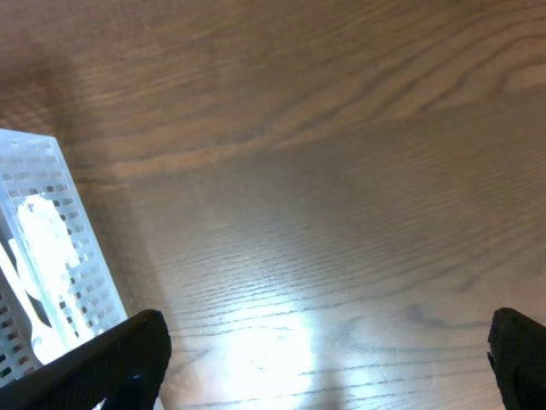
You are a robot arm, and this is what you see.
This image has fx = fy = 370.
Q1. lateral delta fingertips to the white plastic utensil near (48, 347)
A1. Maybe 27.7 centimetres left.

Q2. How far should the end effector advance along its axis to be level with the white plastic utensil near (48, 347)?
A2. Still 20.1 centimetres.

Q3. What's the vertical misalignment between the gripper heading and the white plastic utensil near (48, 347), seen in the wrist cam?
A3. A correction of 21.4 centimetres down.

